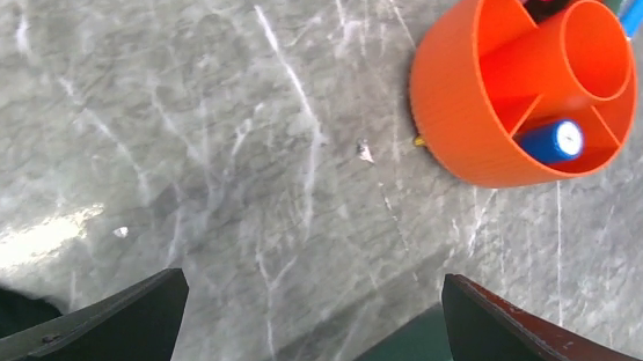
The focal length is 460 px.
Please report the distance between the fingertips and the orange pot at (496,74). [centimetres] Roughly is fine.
24 cm
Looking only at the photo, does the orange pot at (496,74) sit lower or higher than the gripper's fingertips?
higher
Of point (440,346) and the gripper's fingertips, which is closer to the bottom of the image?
point (440,346)
